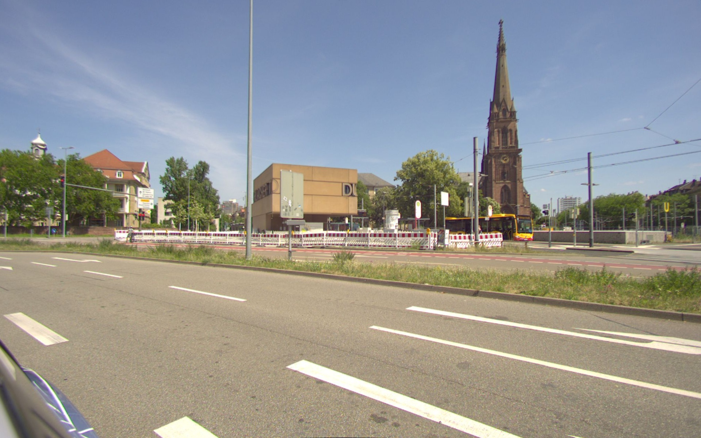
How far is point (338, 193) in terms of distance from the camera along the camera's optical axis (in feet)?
125

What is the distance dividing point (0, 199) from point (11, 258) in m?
69.6

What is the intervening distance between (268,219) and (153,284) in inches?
1162

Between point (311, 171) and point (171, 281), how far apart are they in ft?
91.3

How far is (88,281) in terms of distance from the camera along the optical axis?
1022 centimetres

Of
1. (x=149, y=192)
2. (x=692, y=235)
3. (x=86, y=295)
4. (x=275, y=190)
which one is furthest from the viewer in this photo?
(x=692, y=235)

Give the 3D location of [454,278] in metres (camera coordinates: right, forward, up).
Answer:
(2.55, 8.51, -1.38)

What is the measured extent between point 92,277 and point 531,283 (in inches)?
485

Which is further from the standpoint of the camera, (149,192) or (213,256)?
(149,192)

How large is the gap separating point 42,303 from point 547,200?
105 feet

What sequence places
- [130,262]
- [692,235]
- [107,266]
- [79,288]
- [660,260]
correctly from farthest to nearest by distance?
[692,235]
[660,260]
[130,262]
[107,266]
[79,288]

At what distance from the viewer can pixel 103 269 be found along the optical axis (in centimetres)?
1328

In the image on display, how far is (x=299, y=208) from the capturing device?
1325 centimetres

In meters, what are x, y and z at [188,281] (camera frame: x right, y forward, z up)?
(-4.21, 9.81, -1.66)

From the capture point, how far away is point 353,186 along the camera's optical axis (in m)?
38.8

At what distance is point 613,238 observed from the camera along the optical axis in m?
38.4

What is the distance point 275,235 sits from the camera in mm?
36671

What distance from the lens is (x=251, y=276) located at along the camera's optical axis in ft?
35.3

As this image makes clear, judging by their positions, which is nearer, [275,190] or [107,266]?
[107,266]

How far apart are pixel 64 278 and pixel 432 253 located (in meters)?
16.6

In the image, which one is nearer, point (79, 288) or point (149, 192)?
point (79, 288)

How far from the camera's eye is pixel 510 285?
808 centimetres

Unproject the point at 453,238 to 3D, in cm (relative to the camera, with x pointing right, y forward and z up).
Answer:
(686, 2307, -129)
